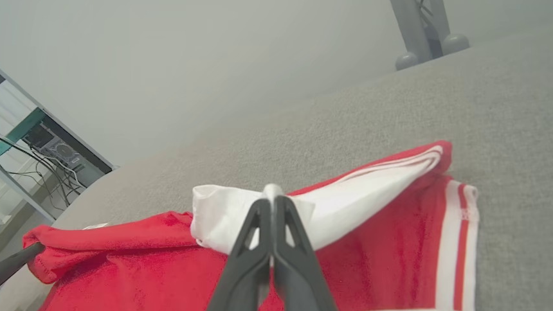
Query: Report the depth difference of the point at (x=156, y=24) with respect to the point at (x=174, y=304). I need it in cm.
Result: 41.0 cm
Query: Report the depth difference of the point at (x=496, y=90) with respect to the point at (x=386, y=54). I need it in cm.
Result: -31.4 cm
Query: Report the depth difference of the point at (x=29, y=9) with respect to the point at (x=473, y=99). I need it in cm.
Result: 42.9 cm
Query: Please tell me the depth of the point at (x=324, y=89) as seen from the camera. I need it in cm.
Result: 64.3 cm
